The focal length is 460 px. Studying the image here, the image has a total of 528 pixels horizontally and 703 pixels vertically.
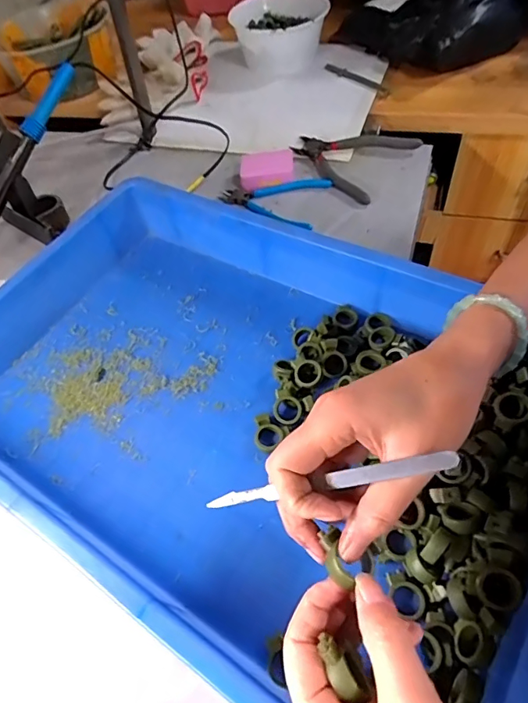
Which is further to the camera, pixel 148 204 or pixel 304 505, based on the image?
pixel 148 204

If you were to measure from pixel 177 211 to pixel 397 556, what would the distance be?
442 mm

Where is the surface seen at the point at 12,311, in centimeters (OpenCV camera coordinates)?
(-27.7, -4.2, 49.9)

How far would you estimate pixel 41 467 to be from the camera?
1.422 ft

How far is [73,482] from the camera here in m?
0.420

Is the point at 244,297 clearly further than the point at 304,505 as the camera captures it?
Yes

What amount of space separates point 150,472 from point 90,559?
0.115 m

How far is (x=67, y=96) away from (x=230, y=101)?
321mm

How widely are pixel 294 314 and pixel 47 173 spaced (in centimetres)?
56.4

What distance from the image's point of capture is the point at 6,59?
851mm

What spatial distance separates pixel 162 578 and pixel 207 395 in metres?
0.174

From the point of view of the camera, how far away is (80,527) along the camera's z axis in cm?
39.2

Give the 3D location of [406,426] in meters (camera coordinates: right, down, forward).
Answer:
(0.072, 0.039, 0.234)

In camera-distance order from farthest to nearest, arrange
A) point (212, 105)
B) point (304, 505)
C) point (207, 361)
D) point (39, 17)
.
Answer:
1. point (39, 17)
2. point (212, 105)
3. point (207, 361)
4. point (304, 505)

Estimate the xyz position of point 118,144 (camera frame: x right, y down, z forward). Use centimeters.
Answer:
(-25.5, -35.8, 82.0)

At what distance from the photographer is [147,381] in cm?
48.1

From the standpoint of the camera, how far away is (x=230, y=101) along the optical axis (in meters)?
0.817

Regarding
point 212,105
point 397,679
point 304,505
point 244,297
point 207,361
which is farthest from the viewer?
point 212,105

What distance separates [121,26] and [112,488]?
0.664 m

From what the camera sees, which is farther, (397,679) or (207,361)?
(207,361)

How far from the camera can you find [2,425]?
467 millimetres

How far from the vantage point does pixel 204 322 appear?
522mm

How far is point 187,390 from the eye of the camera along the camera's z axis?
1.530ft
